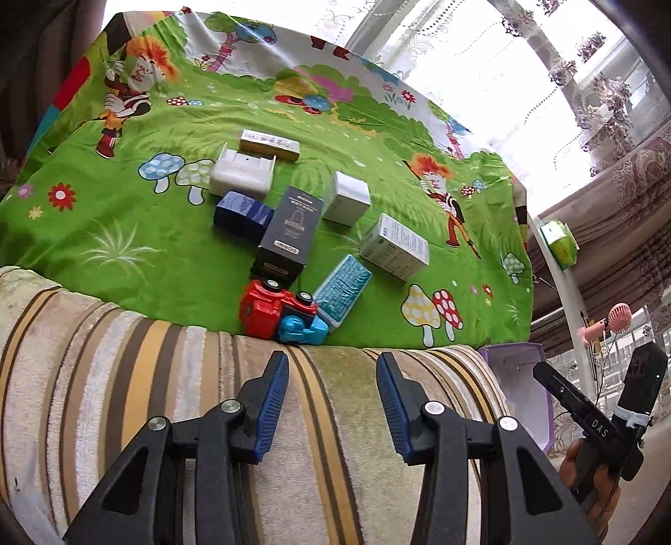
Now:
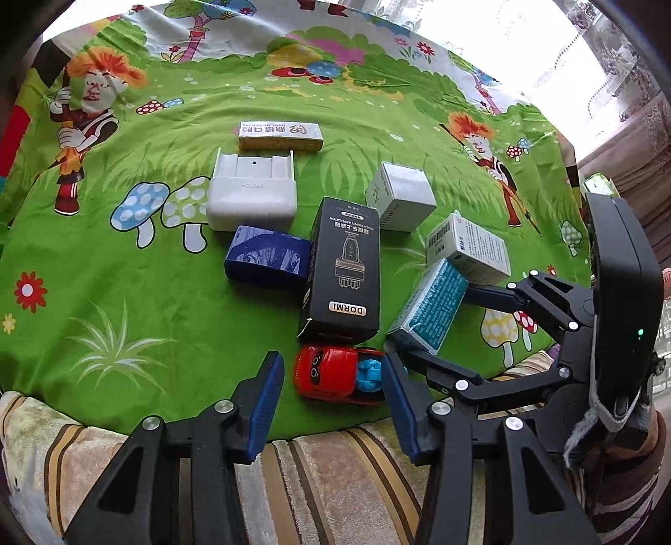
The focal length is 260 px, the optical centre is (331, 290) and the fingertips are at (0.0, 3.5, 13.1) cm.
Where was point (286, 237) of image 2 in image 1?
[258, 204]
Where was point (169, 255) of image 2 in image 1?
[176, 201]
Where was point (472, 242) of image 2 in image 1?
[395, 233]
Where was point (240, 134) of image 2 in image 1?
[242, 137]
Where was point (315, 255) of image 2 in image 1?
[274, 213]
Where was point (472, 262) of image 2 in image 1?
[393, 247]
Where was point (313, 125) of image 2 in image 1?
[295, 143]
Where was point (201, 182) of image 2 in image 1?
[207, 163]
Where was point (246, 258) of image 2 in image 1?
[229, 207]
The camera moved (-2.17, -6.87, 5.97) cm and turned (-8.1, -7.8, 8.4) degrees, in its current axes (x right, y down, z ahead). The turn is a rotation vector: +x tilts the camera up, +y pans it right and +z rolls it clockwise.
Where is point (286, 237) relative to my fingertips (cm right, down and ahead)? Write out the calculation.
Match in image 1: (258, 204)
Lens distortion: too large to triangulate
Depth ≈ 15.3 cm
Right of the camera = (x - centre x) * depth / focal length = (286 - 331) * 15.3 / 260 = -2.6 cm
Down from the camera = (y - centre y) * depth / focal length = (237 - 290) * 15.3 / 260 = -3.1 cm
Offset = (right, down, depth) - fingertips = (-2.6, -3.1, 15.3) - (0.0, 3.5, 13.1) = (-2.6, -6.6, 2.2) cm
Would the fingertips close on that exact spot? no
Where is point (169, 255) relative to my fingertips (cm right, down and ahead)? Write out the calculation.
Match in image 1: (176, 201)
Lens distortion: too large to triangulate
Depth ≈ 14.8 cm
Right of the camera ≈ -10.8 cm
Down from the camera ≈ -2.4 cm
Offset = (right, down, depth) - fingertips = (-10.8, -2.4, 14.8) - (0.0, 3.5, 13.1) = (-10.8, -5.9, 1.7) cm
Would the fingertips close on that exact spot? no
